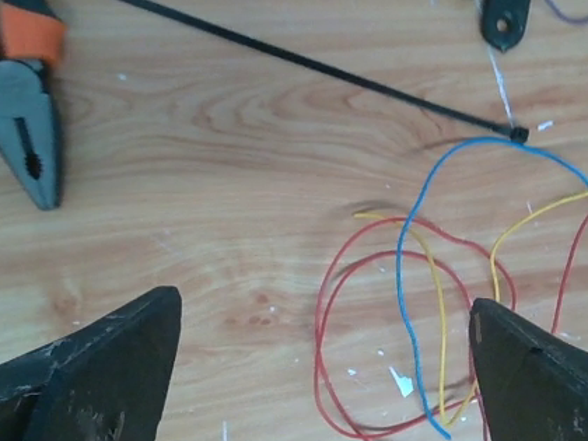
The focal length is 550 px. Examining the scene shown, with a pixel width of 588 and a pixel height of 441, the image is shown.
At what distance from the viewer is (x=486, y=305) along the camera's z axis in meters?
0.135

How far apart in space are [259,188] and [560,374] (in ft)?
0.659

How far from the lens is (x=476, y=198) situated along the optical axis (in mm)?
287

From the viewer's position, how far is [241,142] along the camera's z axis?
10.88 inches

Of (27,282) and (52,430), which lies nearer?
(52,430)

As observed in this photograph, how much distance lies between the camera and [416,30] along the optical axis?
29.0 centimetres

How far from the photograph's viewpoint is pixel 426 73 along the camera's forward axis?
289 mm

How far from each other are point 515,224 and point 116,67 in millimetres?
220

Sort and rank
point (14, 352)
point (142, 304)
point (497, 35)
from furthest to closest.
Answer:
point (497, 35)
point (14, 352)
point (142, 304)

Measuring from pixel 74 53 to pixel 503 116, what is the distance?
8.71 inches

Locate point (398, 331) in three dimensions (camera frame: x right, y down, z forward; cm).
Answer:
(5.4, 5.7, 27.8)

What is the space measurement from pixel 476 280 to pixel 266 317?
11.2 cm

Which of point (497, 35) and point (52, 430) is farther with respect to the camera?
point (497, 35)

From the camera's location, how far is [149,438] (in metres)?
0.127

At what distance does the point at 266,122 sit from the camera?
278mm

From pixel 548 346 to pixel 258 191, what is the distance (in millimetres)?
190

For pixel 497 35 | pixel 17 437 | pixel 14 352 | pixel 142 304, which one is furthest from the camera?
pixel 497 35

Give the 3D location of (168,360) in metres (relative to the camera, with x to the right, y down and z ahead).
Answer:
(-0.032, 0.037, 0.143)

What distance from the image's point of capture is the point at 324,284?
0.274m

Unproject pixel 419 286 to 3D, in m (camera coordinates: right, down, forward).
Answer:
(0.065, 0.034, 0.281)

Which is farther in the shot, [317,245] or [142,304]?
[317,245]

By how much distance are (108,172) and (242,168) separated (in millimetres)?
64

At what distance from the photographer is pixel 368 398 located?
0.274 meters
